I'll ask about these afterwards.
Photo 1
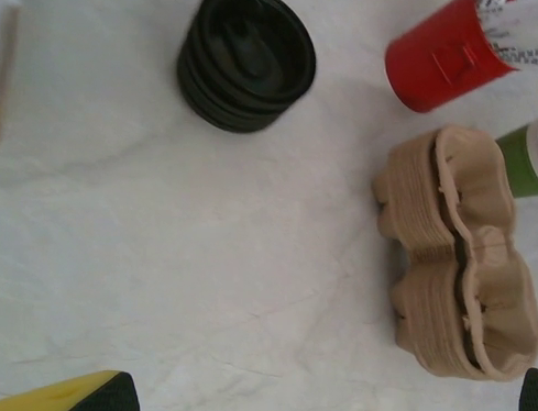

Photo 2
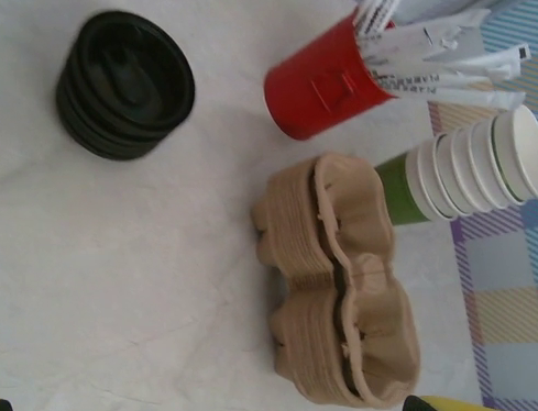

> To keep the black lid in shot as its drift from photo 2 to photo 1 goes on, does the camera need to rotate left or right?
right
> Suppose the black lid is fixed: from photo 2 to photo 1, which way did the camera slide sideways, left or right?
left
